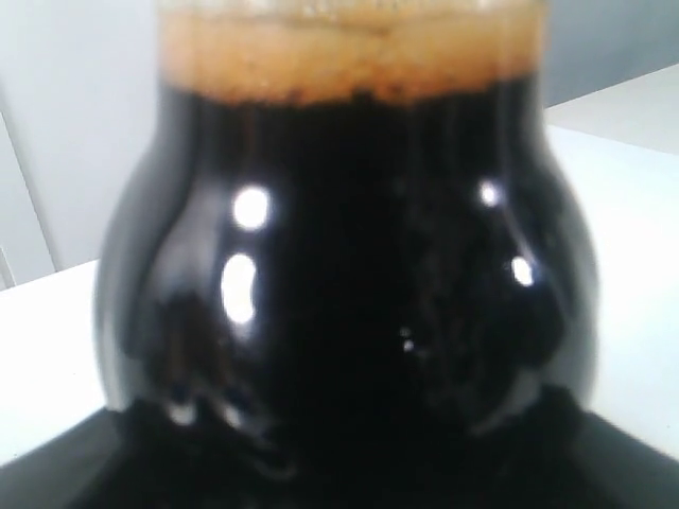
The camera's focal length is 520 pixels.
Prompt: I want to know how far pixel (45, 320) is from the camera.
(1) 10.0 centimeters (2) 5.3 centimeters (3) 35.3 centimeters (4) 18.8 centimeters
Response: (3) 35.3 centimeters

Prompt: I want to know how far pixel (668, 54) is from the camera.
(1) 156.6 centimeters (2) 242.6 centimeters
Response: (1) 156.6 centimeters

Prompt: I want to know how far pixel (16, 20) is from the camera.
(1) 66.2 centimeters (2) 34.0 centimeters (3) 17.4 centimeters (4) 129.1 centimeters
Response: (1) 66.2 centimeters

